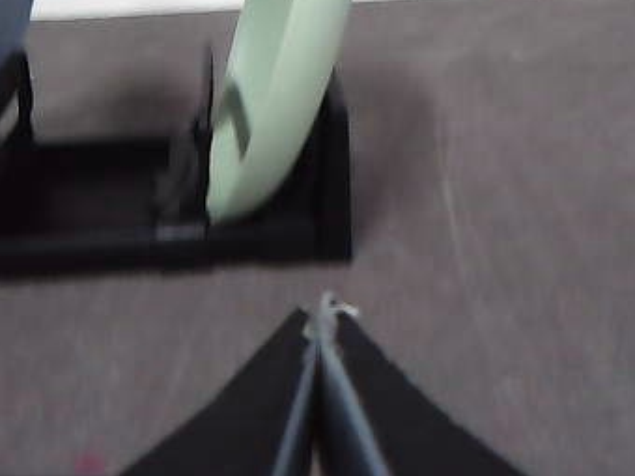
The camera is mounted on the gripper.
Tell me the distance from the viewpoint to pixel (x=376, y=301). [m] 0.375 metres
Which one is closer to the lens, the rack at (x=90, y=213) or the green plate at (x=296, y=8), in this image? the green plate
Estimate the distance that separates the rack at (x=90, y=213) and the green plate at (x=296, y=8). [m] 0.184 metres
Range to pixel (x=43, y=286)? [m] 0.389 metres
